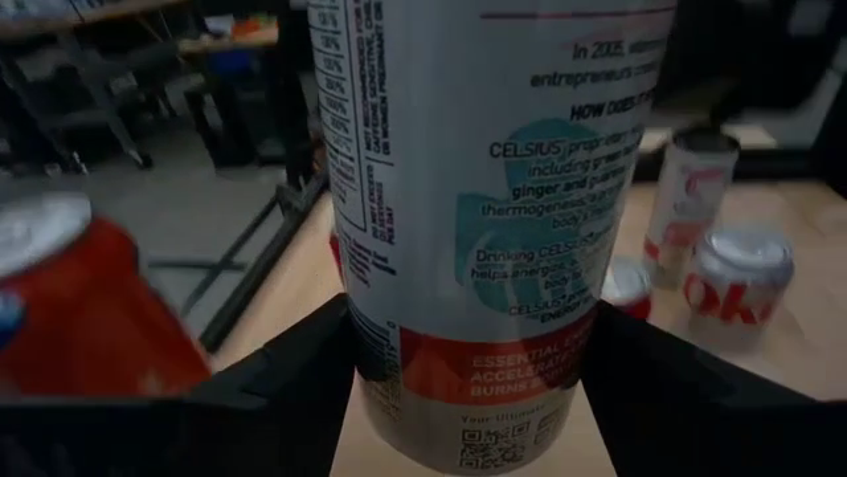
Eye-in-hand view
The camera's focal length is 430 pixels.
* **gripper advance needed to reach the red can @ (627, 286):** 0.170 m
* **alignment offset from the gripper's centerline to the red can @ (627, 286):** right by 0.128 m, down by 0.074 m
